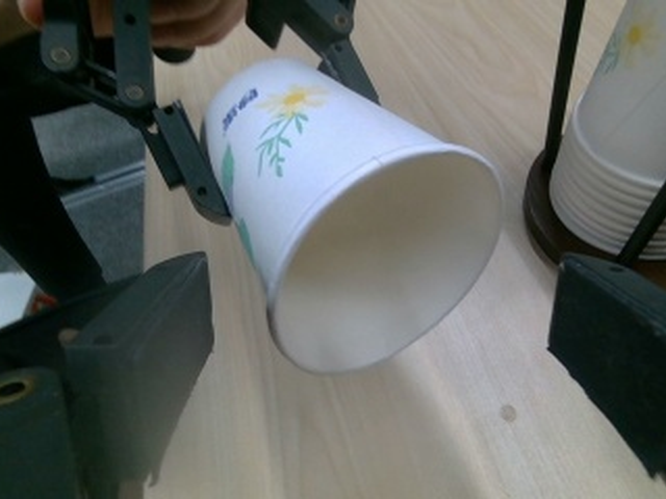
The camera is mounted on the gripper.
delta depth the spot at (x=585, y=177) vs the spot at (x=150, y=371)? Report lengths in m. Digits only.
0.115
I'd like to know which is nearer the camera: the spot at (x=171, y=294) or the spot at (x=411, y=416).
spot at (x=171, y=294)
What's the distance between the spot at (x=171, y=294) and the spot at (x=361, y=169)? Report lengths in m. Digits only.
0.040
